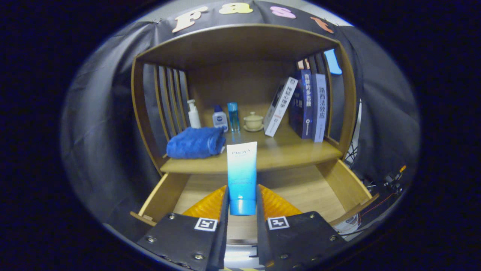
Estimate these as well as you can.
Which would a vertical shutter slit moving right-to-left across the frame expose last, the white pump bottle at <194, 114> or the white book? the white pump bottle
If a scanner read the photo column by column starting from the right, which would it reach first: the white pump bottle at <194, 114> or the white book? the white book
